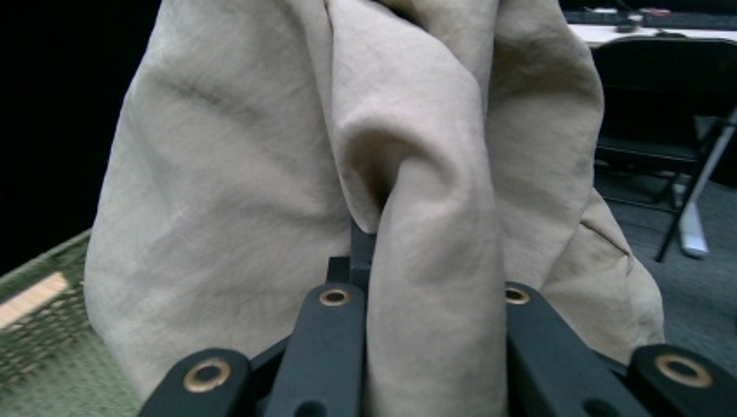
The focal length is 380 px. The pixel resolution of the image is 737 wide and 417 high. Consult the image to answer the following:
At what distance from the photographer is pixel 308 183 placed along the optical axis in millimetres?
113

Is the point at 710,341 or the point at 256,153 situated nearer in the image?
the point at 256,153

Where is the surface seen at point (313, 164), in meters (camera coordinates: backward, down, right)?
(-0.112, -0.013, -0.016)

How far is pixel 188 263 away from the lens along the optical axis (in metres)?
0.106

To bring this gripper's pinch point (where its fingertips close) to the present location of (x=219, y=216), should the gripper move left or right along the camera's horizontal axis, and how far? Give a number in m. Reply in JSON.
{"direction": "left", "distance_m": 0.051}

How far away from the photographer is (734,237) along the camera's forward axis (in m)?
1.487

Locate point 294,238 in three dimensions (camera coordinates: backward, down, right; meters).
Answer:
(-0.113, 0.009, -0.022)

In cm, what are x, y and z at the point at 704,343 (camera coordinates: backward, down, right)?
(-114.2, 41.1, 102.4)

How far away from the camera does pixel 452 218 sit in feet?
0.207

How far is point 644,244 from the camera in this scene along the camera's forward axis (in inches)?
58.23

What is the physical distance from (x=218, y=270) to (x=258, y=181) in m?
0.028

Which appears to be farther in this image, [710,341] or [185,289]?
[710,341]

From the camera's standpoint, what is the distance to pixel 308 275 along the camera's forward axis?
113mm

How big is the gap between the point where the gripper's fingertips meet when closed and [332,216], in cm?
2.0

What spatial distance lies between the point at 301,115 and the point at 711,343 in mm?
1545

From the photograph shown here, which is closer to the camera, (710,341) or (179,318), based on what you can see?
(179,318)

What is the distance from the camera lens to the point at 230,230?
0.108 metres

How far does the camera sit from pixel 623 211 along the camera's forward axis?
1.640 metres

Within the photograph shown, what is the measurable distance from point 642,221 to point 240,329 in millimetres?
1889

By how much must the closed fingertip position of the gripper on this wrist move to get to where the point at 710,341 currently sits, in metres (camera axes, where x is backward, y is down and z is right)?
(-1.032, 0.400, 1.033)

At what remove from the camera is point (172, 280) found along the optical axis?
105mm

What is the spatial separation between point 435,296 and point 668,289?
5.370 ft

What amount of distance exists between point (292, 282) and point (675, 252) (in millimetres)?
1794
